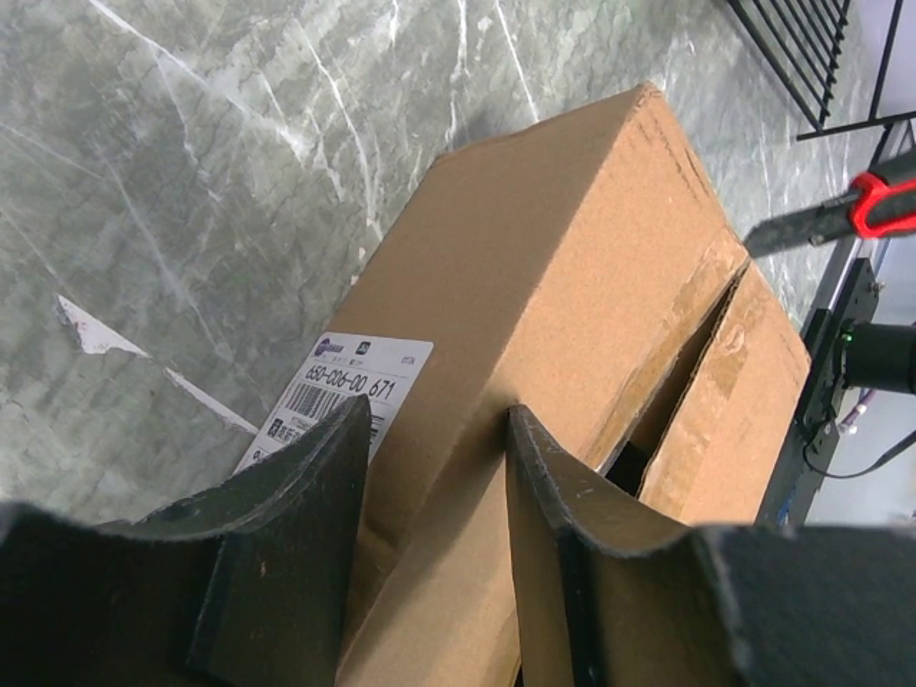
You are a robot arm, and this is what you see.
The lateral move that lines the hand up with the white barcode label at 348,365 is 3.0 cm left.
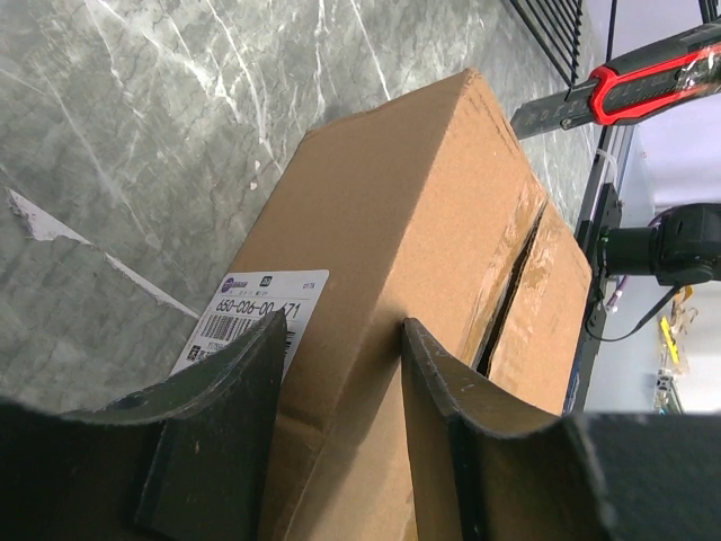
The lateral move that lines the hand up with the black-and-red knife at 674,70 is 14.7 cm right.
